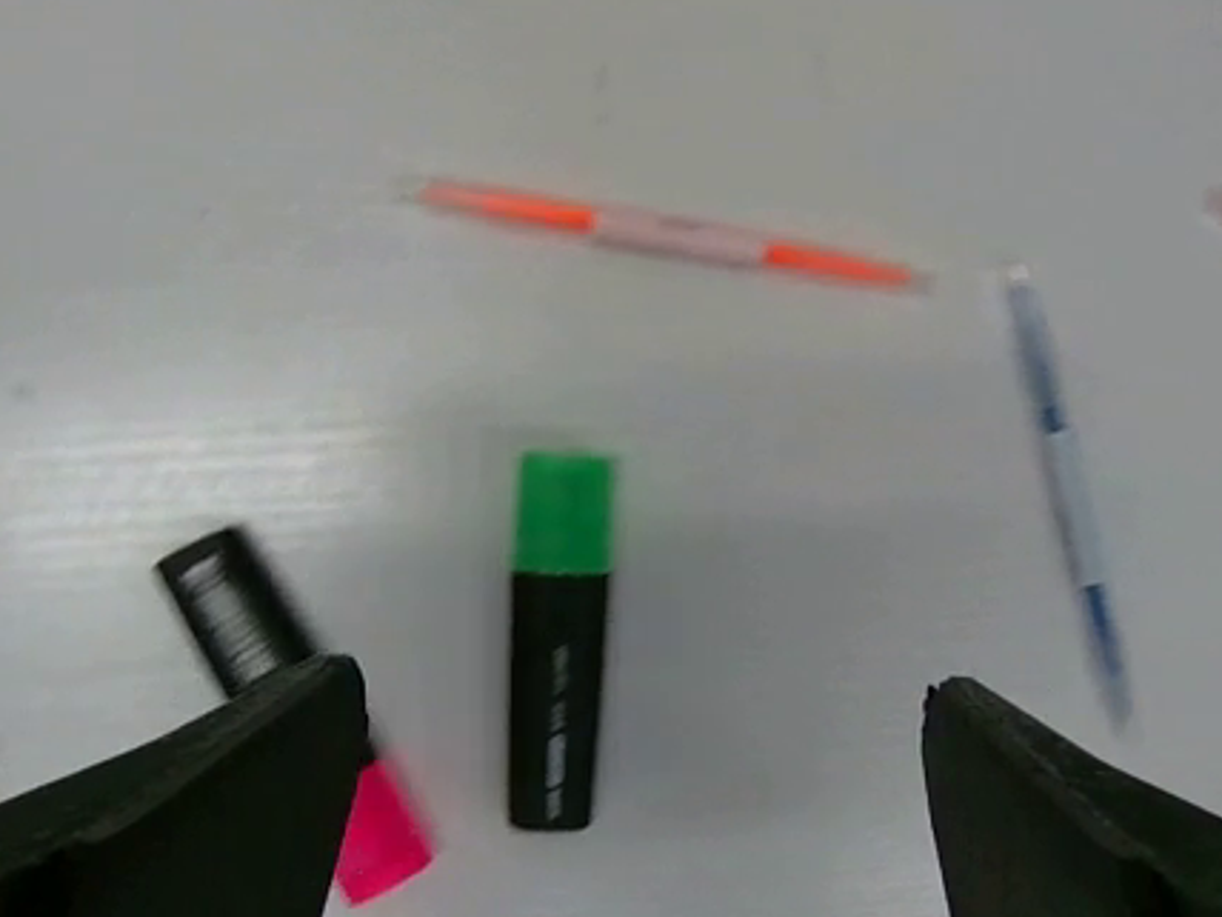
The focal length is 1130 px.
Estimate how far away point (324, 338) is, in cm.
29.7
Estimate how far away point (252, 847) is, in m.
0.11
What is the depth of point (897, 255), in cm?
32.7
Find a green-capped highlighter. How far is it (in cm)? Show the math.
Position in the image: (563, 489)
Edge pixels: (545, 830), (568, 456)
Apparent size = √((568 - 545)² + (830 - 456)²) = 375 px
Actual size ≈ 10.2 cm
Depth = focal length · actual size / apparent size = 1130 · 10.2 / 375 = 30.7 cm
